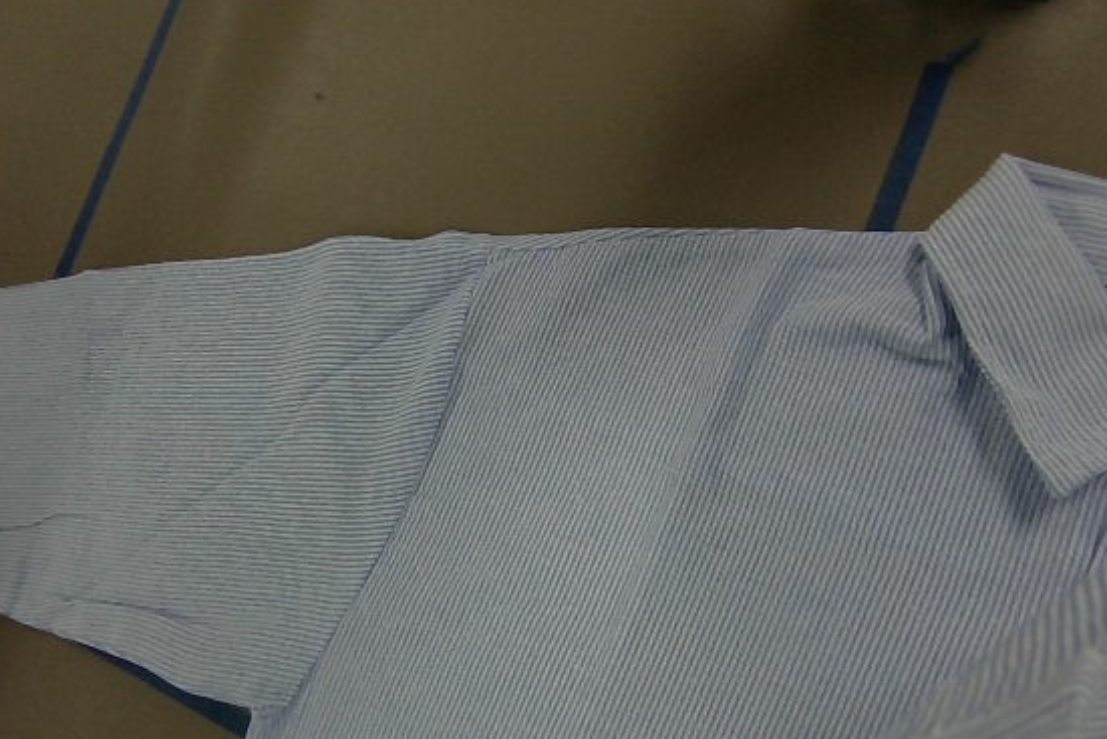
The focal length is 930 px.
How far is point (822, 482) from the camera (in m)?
0.33
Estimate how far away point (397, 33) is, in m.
0.44
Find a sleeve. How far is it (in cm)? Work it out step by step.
Position in the image: (170, 458)
Opposite edges: (199, 262), (199, 693)
Size in the image = 693 − 262 = 431 px
Real size ≈ 20.4 cm
Distance from the camera = focal length × real size / size in the image = 930 × 20.4 / 431 = 44.0 cm
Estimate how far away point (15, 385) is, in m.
0.48
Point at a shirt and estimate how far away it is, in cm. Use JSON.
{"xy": [568, 542], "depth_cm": 35.6}
